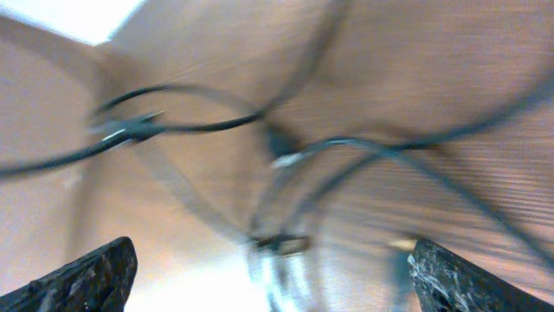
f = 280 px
farther object (the point at 139,298 | the point at 54,14):
The point at 54,14.
the point at 153,267 or the point at 97,23 in front:
The point at 153,267.
which farther the point at 379,171 or the point at 283,191:
The point at 283,191.
the point at 206,233 distance from viewpoint:
30.9 cm.
the point at 97,23–the point at 153,267 distance:
67.8 cm.
